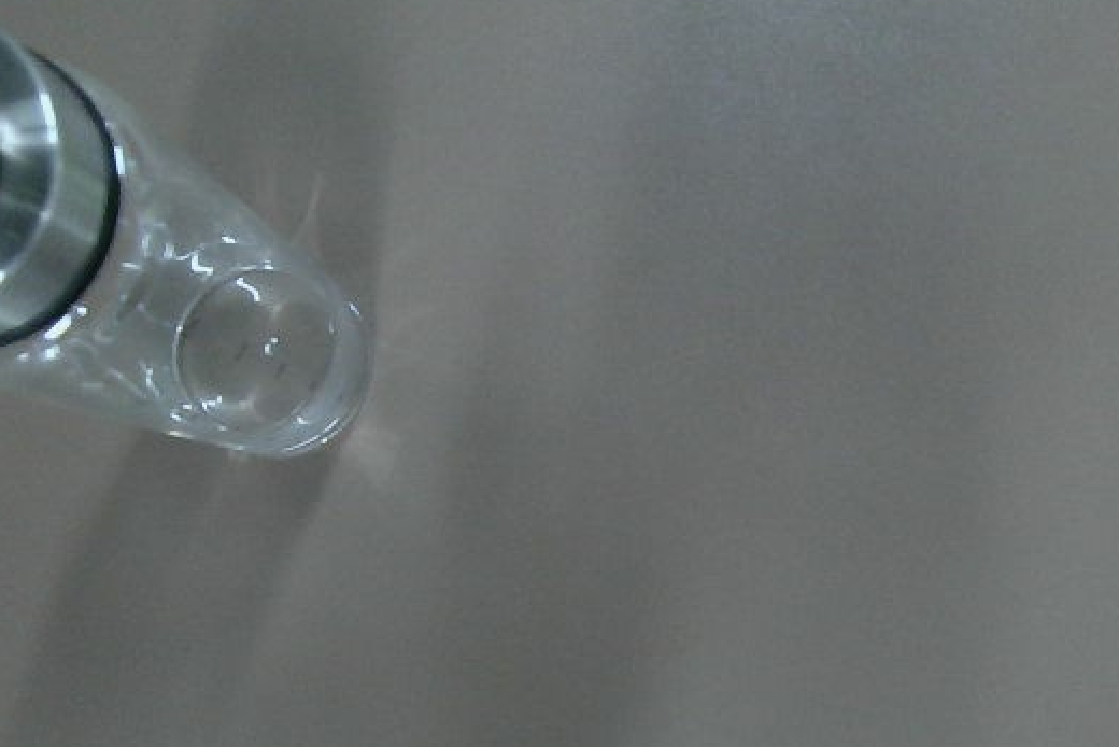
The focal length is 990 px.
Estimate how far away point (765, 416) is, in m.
0.317
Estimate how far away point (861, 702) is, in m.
0.314
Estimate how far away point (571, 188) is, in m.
0.319
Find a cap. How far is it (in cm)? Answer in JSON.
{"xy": [29, 149], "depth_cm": 15.2}
